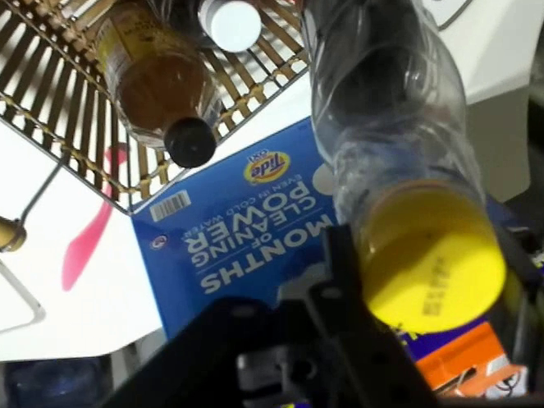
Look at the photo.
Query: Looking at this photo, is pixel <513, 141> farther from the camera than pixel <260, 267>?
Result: Yes.
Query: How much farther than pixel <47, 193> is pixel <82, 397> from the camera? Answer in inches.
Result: Approximately 43.6in.
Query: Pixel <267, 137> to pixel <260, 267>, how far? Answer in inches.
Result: Approximately 6.9in.
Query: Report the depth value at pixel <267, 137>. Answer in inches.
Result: Approximately 24.5in.
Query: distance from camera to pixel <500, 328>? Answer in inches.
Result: Approximately 5.8in.
